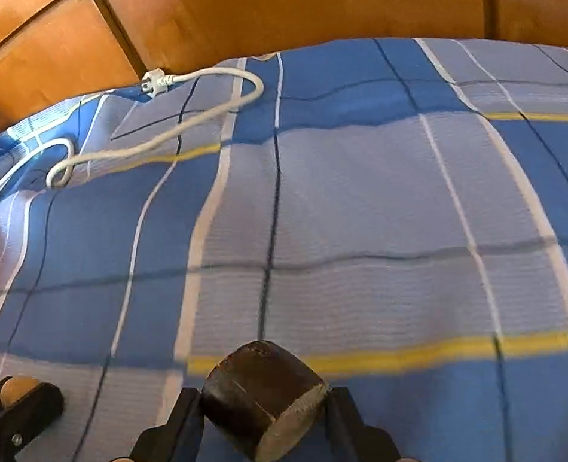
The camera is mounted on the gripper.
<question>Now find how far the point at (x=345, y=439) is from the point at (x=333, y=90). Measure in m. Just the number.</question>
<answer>0.238</answer>
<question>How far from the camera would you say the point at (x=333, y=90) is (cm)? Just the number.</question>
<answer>25.8</answer>
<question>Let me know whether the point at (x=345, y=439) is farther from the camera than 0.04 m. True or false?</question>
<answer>True.</answer>
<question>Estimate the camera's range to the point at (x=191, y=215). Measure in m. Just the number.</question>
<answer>0.206</answer>
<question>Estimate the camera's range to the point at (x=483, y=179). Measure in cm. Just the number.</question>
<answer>17.0</answer>
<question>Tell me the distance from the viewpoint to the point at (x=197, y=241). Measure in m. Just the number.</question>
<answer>0.191</answer>
